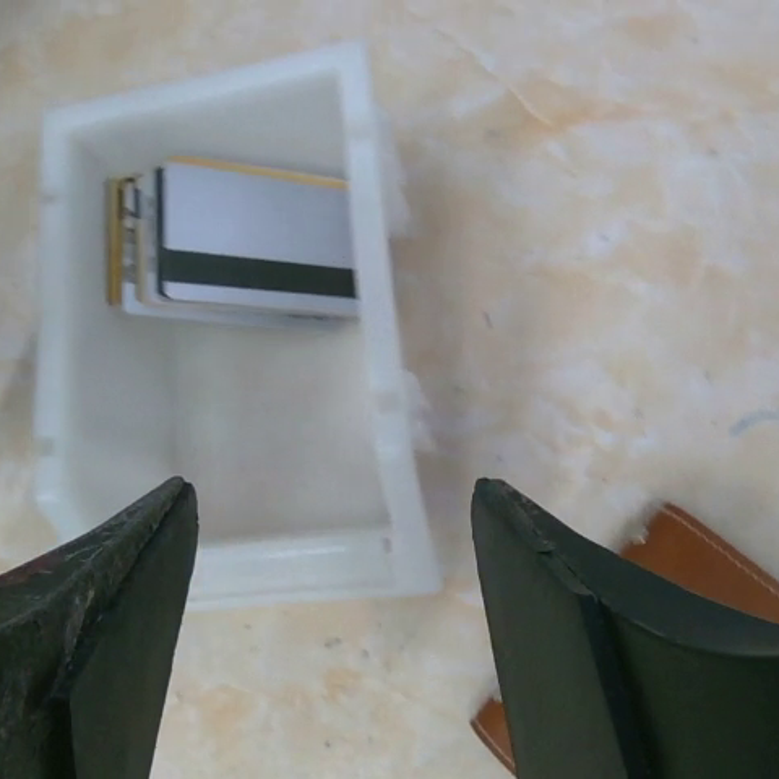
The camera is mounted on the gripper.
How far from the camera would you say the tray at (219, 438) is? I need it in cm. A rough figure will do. 30 centimetres
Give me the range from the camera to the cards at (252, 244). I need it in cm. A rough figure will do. 26 centimetres
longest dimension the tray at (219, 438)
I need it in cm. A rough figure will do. 18 centimetres
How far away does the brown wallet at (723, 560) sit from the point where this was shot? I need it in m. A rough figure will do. 0.23 metres
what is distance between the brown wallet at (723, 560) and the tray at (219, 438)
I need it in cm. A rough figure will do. 19 centimetres
